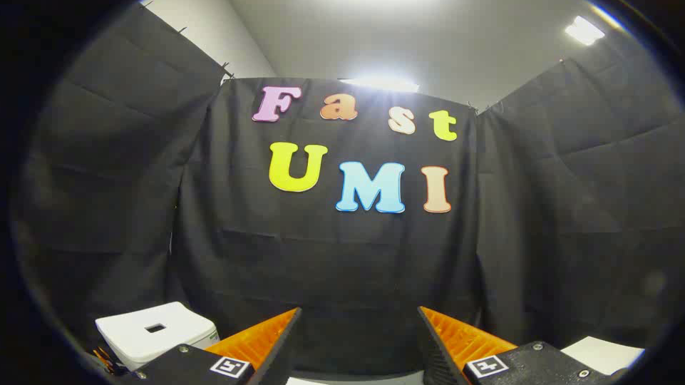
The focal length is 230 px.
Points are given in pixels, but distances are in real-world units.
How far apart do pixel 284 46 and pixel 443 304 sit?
4.03m

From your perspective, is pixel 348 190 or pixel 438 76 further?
pixel 438 76

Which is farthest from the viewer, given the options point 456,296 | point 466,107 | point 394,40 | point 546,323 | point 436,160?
point 394,40

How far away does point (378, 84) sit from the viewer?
162.1 cm

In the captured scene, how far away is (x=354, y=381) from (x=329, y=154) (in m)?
1.50

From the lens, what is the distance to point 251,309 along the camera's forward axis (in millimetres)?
989

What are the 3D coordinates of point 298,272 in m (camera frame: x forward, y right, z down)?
(1.081, -0.227, 0.448)

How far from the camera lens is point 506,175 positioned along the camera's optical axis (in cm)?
105.8

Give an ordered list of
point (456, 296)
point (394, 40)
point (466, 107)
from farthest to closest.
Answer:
point (394, 40) → point (466, 107) → point (456, 296)

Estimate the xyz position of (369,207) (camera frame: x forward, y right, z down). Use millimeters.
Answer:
(1223, 142, 87)

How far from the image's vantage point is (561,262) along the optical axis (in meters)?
0.56

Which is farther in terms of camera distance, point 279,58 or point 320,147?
point 279,58

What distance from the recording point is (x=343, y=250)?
3.715ft

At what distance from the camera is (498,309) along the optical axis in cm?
76.0

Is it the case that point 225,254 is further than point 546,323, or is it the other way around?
point 225,254

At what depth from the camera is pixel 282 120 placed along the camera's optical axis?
1426mm

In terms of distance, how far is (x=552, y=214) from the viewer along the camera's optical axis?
68.5 cm

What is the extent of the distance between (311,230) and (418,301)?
71.1 centimetres

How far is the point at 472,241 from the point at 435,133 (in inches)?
32.68

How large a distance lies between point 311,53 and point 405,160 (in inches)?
114.77

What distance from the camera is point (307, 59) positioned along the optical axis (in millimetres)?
3125

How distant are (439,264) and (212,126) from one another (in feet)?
5.50

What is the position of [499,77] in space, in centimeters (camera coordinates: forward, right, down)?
(241.6, 216.2, -200.7)
